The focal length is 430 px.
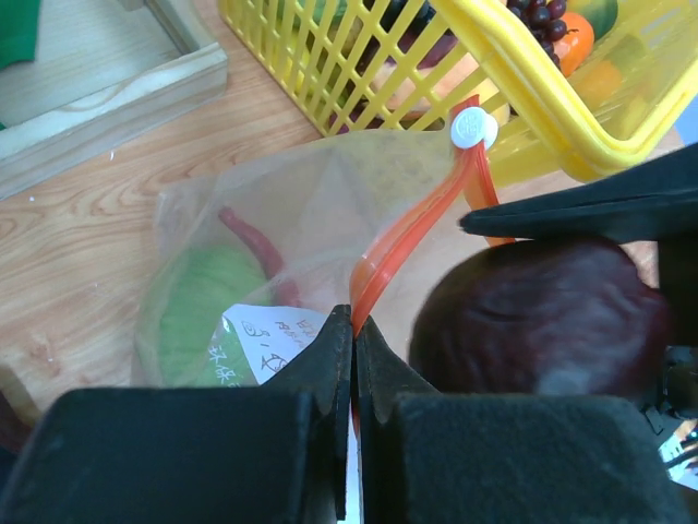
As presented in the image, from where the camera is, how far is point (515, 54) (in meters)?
0.183

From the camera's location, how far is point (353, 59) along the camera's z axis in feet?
0.937

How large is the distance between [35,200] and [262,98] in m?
0.201

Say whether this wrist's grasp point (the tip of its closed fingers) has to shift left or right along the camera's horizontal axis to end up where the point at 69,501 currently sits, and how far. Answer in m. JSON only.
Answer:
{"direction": "left", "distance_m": 0.019}

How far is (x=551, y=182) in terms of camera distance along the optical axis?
498 mm

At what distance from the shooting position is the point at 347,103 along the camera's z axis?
0.334 meters

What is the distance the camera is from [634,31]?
41.3 cm

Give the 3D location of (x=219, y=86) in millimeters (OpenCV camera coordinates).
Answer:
(-116, -152, 360)

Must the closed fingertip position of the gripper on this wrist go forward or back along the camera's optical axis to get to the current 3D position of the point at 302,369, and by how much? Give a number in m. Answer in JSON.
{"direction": "back", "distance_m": 0.059}

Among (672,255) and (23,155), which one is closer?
(672,255)

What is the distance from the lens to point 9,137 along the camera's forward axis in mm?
270

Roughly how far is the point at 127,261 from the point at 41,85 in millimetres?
150

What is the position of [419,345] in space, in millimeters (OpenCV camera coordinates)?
(21, 26, 141)

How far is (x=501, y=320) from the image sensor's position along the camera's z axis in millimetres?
123

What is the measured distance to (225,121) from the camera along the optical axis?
375mm

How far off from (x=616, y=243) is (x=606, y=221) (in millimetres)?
12

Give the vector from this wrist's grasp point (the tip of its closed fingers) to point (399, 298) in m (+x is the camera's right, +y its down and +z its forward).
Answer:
(0.042, 0.012, 0.255)

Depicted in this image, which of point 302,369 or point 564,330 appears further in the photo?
point 564,330

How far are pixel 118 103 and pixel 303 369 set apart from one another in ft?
0.960

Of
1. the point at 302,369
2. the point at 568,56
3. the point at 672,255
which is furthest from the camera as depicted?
the point at 568,56

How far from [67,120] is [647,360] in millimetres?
345

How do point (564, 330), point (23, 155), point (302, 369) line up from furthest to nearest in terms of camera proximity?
point (23, 155)
point (564, 330)
point (302, 369)

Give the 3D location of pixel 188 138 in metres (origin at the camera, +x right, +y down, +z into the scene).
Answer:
(-0.143, -0.109, 0.361)

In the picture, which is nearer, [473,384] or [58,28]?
[473,384]

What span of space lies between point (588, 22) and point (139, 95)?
441 millimetres

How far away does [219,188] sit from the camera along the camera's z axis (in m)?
0.358

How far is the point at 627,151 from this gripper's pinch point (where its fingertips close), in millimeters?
145
